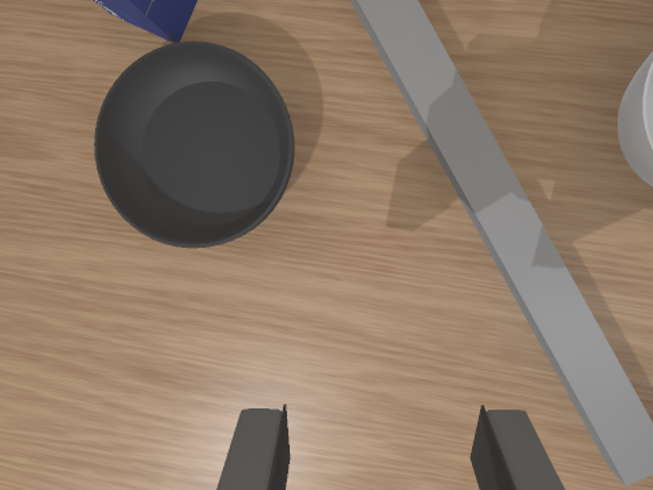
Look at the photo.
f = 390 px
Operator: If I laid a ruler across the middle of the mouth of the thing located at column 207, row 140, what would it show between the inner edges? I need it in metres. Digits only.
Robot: 0.086
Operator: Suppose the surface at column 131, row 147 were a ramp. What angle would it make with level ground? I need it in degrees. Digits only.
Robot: 44
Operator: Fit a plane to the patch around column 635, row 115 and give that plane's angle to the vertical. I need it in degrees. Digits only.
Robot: 8
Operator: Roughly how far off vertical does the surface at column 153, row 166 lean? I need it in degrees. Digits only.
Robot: 90
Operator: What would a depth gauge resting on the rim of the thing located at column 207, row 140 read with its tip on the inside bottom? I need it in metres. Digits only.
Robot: 0.018
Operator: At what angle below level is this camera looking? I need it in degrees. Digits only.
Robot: 81
